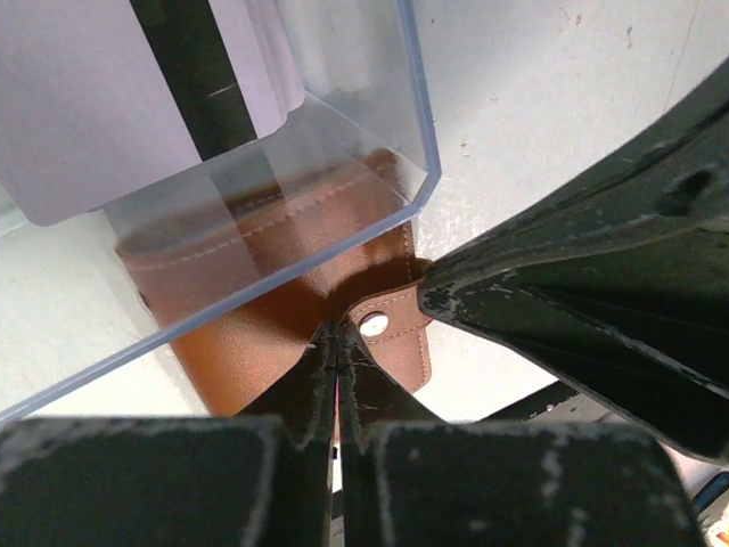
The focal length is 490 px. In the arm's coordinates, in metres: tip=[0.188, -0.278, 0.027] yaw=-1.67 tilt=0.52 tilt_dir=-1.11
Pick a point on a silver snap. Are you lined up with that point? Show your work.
Silver snap: pixel (369, 321)
Going straight down, the gripper lands at: (313, 300)
Error right in the image ≈ 0.011 m
Error up in the image ≈ 0.002 m
Image right, in the arm's axes = (cos(yaw), sin(yaw)) = (cos(-1.67), sin(-1.67)) = (-0.099, -0.995)
Image up, in the arm's axes = (-sin(yaw), cos(yaw)) = (0.995, -0.099)
Move = error right × image right + error up × image up = 0.011 × (-0.099, -0.995) + 0.002 × (0.995, -0.099) = (0.001, -0.011) m
Goal = tip + move = (0.188, -0.278) + (0.001, -0.011) = (0.189, -0.289) m
Distance to move = √(0.001² + (-0.011)²) = 0.011 m
Lined up (within 0.02 m)? 0.011 < 0.02, so yes
